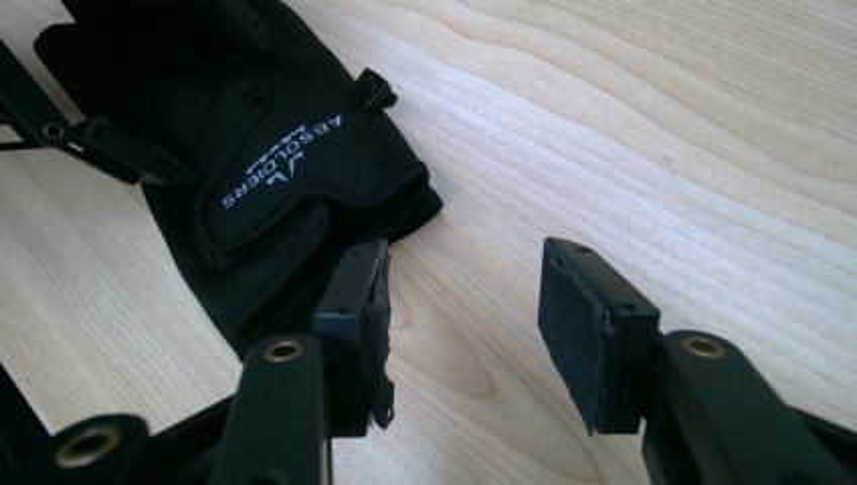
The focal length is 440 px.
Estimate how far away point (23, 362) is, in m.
0.175
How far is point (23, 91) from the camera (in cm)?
13.1
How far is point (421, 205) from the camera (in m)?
0.155
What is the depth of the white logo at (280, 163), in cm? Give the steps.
Actual size: about 4.9 cm
Edge pixels: (227, 208), (339, 115)
Size in pixels = sqrt((339 - 227)^2 + (208 - 115)^2) = 146 px
Depth = focal length * actual size / size in pixels = 440 * 4.9 / 146 = 14.8 cm
